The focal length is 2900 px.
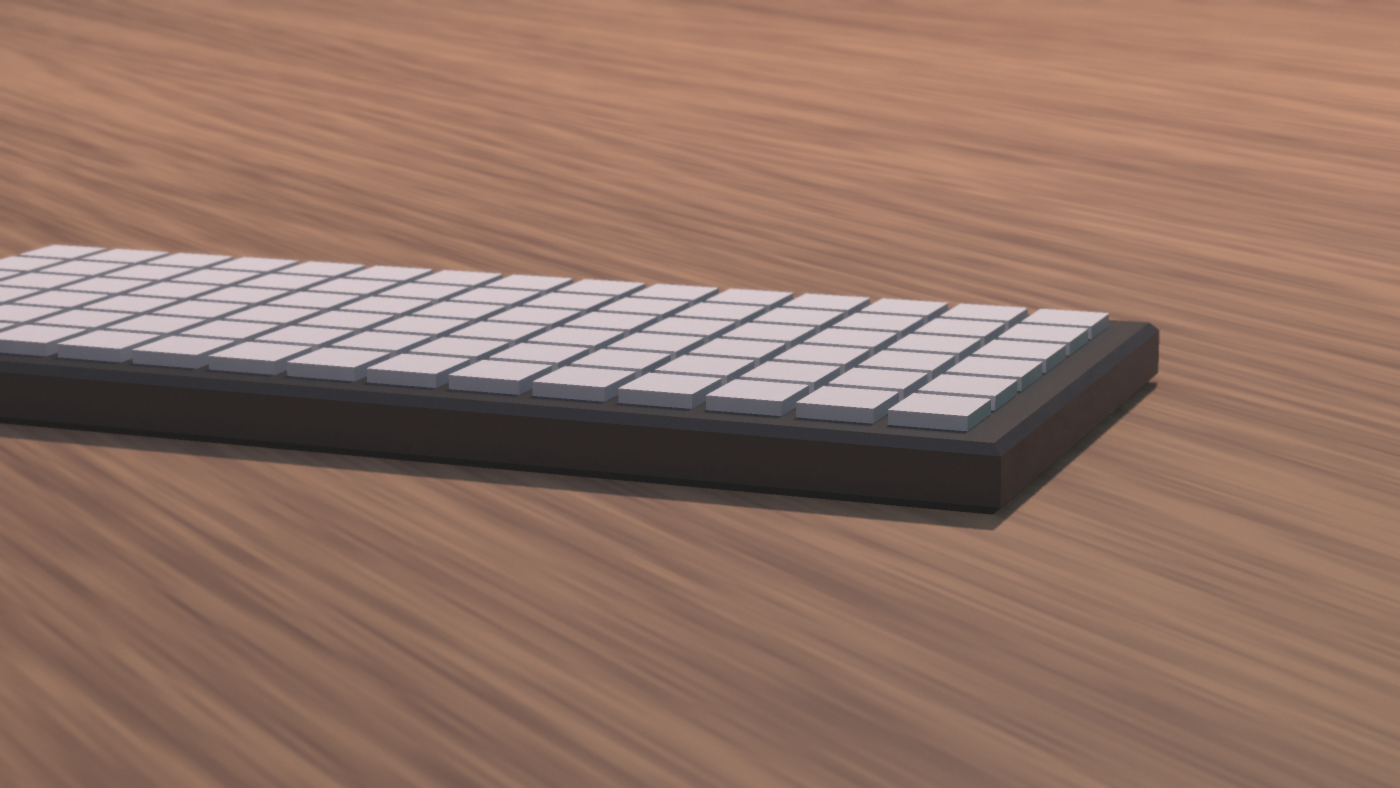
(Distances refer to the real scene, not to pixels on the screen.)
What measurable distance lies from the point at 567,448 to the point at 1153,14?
1.066 metres

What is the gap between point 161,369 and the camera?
24.37 inches

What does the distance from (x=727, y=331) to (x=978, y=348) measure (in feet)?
0.187

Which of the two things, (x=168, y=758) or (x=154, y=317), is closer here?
(x=168, y=758)

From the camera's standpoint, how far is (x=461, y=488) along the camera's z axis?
573 millimetres

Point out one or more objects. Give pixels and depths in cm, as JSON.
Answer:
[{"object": "keyboard", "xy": [564, 373], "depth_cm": 59.8}]

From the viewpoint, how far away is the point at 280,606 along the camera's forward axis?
0.495 metres

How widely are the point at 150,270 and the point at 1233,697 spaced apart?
361mm

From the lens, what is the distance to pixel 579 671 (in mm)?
459

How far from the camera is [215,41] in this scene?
4.843ft

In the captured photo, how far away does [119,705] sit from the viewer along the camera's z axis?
44.4cm

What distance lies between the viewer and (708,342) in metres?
0.636

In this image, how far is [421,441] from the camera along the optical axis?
592 millimetres

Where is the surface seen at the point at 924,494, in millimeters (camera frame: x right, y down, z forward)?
(43, 19, 553)

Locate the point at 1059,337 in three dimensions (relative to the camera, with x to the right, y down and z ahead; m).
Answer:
(0.078, -0.012, 0.630)

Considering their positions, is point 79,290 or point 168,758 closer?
point 168,758

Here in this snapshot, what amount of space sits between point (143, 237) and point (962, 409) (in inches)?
15.18

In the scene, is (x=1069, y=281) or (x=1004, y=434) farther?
(x=1069, y=281)
